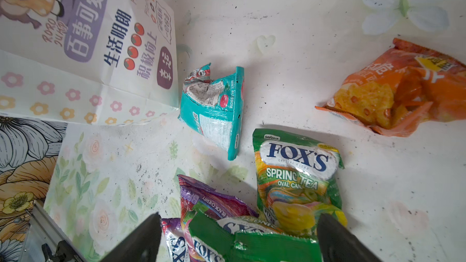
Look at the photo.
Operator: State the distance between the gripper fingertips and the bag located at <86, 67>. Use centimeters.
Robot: approximately 23.7 centimeters
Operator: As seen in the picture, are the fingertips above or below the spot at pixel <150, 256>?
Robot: above
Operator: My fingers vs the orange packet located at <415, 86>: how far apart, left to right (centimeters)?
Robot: right by 15.7 centimeters
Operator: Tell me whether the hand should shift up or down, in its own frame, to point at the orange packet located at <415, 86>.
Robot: up
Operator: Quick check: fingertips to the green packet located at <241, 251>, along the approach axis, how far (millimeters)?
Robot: approximately 34 millimeters
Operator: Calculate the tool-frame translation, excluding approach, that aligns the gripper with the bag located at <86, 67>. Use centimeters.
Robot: left by 17.6 centimeters and up by 5.3 centimeters
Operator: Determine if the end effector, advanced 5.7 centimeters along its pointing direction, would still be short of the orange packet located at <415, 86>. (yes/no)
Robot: yes
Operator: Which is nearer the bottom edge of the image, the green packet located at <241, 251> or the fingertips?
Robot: the green packet located at <241, 251>
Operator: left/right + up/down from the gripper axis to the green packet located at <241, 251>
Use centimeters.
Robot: right by 0.4 centimeters and down by 8.5 centimeters
